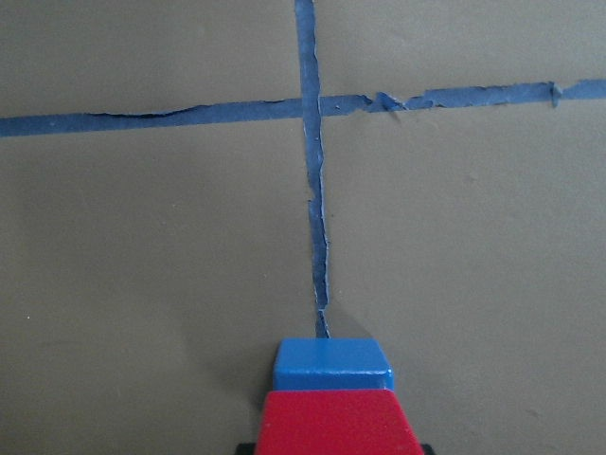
Is the spot at (364, 88) out past 13 cm from the camera? Yes
distance the spot at (364, 88) and the spot at (406, 308)
In centimeters, please. 12 cm
The spot at (63, 154) is how far from the camera in centimeters? 23 cm
Tell me how far into the scene the spot at (406, 308) sits, measured from the camera. In centimeters, please. 23 cm
Camera-to-spot at (166, 44) range in centimeters? 23 cm
How far off is the spot at (253, 121) from whoever took this picture in centimeters? 23 cm
How far does the spot at (14, 27) lie from the point of view of this shot in centimeters? 23 cm
